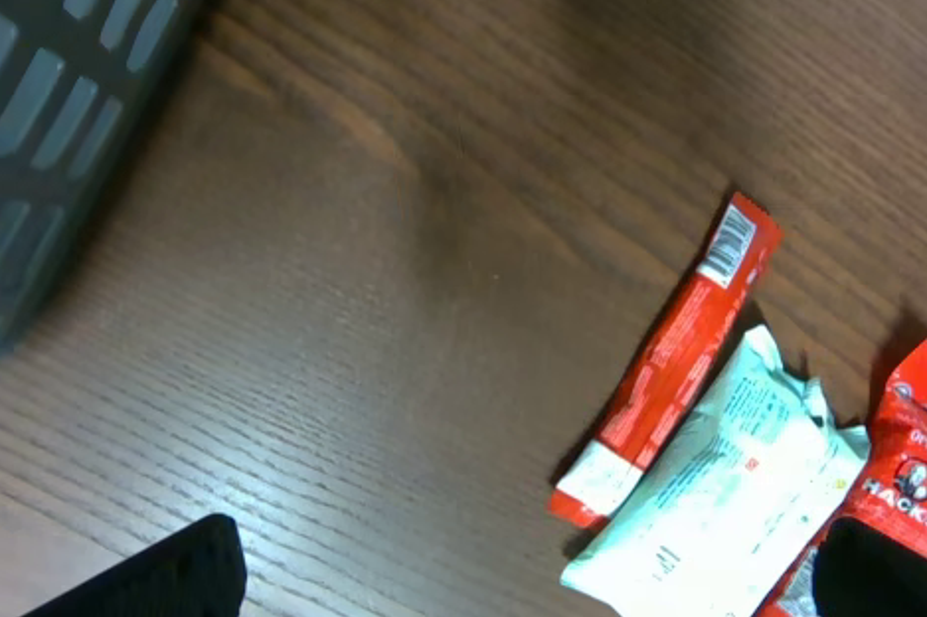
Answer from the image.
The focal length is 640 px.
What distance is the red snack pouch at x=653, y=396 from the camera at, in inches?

Depth: 10.5 in.

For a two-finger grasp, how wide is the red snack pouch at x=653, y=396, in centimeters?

2.8 cm or so.

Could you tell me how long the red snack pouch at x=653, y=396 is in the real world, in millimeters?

I'd guess 154 mm.

